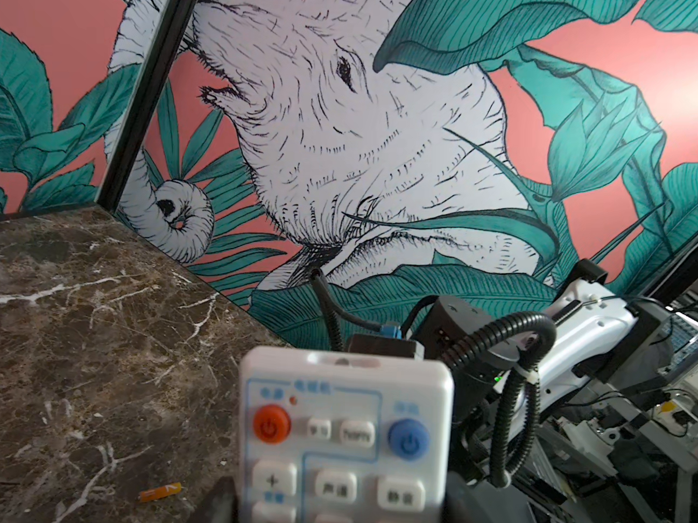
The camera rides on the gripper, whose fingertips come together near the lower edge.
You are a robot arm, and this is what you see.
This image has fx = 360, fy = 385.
To get the tool pointing straight at the remote control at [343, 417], which way do I go and by how much?
A) 0.00 m to the right, 0.03 m down
B) 0.00 m to the right, 0.03 m up
B
